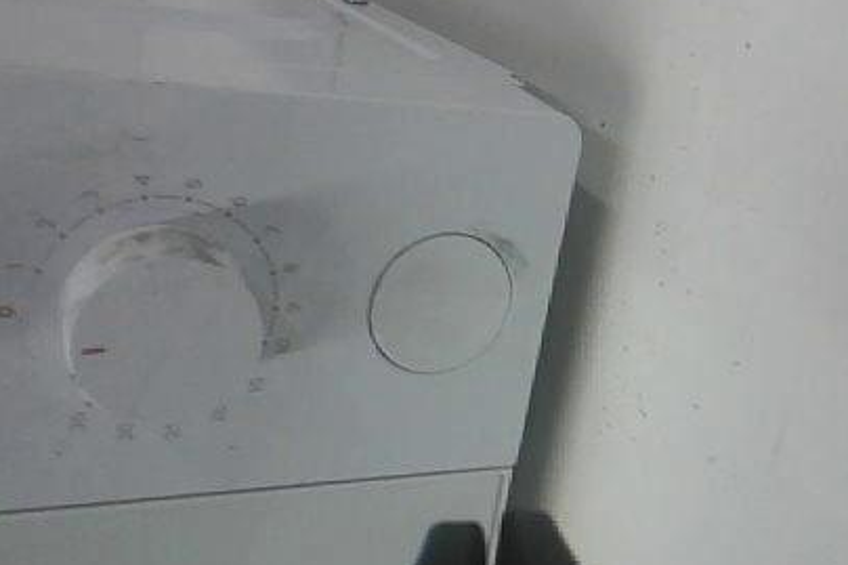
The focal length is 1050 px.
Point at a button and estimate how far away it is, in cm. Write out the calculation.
Pixel: (441, 303)
Edge pixels: (370, 302), (511, 302)
Span in pixels = 511 - 370 = 141 px
Real span ≈ 3.4 cm
Distance = focal length × real span / span in pixels = 1050 × 3.4 / 141 = 25.3 cm
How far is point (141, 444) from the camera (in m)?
0.225
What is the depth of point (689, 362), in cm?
22.5
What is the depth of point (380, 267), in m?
0.229
